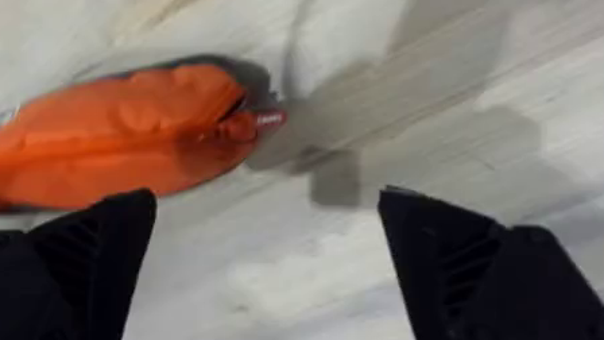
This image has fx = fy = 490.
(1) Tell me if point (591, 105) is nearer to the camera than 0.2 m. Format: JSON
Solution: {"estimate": false}
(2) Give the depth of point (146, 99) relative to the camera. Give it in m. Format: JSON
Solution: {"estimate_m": 0.276}
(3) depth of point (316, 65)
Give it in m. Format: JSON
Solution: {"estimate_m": 0.321}
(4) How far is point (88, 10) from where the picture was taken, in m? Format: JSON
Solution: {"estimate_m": 0.336}
